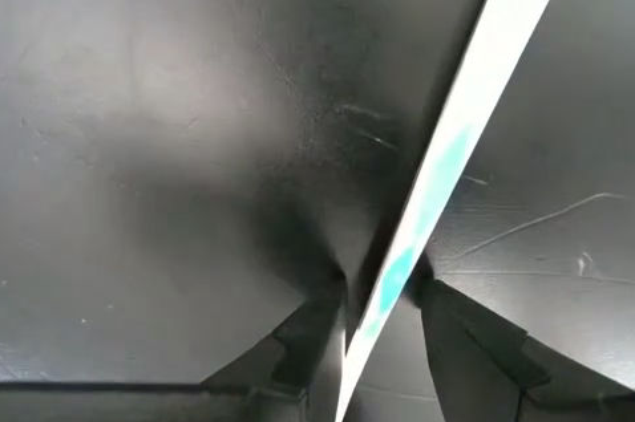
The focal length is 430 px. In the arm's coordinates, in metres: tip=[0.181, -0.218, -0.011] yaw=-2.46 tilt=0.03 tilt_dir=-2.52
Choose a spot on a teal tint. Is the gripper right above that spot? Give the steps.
Teal tint: at (424, 218)
Where the gripper would land: (381, 296)
Gap right in the picture ~ 0.008 m
Gap up in the picture ~ 0.021 m
Picture right, in the arm's axes = (cos(yaw), sin(yaw)) = (cos(-2.46), sin(-2.46)) = (-0.777, -0.630)
Picture up, in the arm's axes = (-sin(yaw), cos(yaw)) = (0.630, -0.777)
Move = gap right * picture right + gap up * picture up = 0.008 * (-0.777, -0.630) + 0.021 * (0.630, -0.777) = (0.007, -0.021) m
New position = tip + move = (0.181, -0.218) + (0.007, -0.021) = (0.188, -0.239) m
Length of the move = sqrt(0.007**2 + (-0.021)**2) = 0.022 m
Lined up (within 0.02 m)? 0.022 >= 0.02, so no
